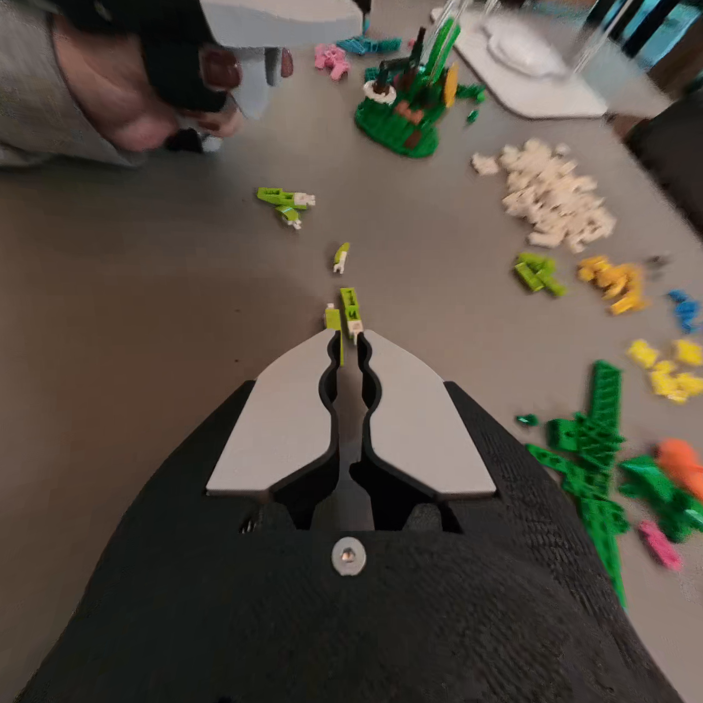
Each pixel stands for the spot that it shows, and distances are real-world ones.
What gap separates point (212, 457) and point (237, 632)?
37 mm

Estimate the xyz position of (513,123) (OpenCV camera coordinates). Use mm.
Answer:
(175, -247, 319)

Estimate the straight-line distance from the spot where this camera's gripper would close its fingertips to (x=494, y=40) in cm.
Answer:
48.8

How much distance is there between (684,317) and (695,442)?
4.16 inches

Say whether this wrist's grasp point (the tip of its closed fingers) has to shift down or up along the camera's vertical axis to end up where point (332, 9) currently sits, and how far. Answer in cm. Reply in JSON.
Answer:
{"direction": "up", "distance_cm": 11.3}

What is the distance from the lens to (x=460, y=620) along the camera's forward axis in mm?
43

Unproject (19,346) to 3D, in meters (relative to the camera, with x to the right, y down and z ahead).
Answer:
(-0.156, -0.002, 0.138)

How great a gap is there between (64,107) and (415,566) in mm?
237

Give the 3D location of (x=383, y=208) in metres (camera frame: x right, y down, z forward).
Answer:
(0.025, -0.110, 0.226)

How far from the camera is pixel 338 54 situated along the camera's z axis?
0.954 ft

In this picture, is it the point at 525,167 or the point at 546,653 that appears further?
the point at 525,167

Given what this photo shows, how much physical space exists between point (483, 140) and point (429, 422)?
1.085 feet

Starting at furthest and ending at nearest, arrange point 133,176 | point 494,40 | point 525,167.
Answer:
point 494,40 > point 525,167 > point 133,176

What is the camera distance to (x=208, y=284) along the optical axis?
0.171 metres

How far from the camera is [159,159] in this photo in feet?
0.656

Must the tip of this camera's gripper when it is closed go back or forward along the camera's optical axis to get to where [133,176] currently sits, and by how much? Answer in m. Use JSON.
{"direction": "forward", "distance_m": 0.046}

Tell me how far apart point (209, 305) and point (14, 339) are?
8.6 cm

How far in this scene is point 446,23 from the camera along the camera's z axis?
24.7 centimetres

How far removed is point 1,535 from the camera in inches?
4.41

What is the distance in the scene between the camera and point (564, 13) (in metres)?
0.525

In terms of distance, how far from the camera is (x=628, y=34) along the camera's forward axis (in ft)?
5.268

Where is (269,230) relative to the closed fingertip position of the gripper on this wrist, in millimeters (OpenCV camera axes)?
(-54, -72, 51)

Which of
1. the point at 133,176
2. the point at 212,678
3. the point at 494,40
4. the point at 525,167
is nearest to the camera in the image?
the point at 212,678

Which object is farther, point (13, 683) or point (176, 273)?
point (176, 273)

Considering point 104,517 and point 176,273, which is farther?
point 176,273

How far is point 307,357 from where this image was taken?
10.7 cm

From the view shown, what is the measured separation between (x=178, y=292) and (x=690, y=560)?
31.6 cm
